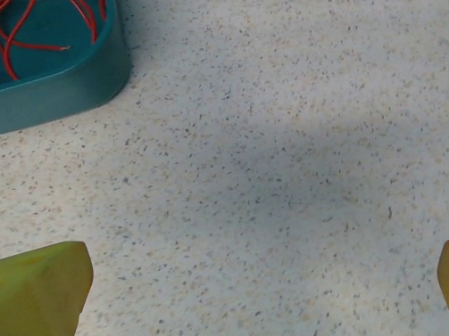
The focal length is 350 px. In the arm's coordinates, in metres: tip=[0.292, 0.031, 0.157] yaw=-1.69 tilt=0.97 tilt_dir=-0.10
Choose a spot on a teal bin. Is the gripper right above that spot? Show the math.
Teal bin: pixel (62, 84)
Where the gripper would land: (270, 296)
Offset right in the picture ≈ -0.139 m
Offset up in the picture ≈ 0.127 m
Picture right, in the arm's axes = (cos(yaw), sin(yaw)) = (cos(-1.69), sin(-1.69)) = (-0.119, -0.993)
Picture up, in the arm's axes = (-sin(yaw), cos(yaw)) = (0.993, -0.119)
Move = offset right * picture right + offset up * picture up = -0.139 * (-0.119, -0.993) + 0.127 * (0.993, -0.119) = (0.143, 0.123) m
Target = tip + move = (0.292, 0.031) + (0.143, 0.123) = (0.435, 0.154) m
Length of the move = sqrt(0.143^2 + 0.123^2) = 0.189 m
Lined up (within 0.02 m)? 0.189 >= 0.02, so no
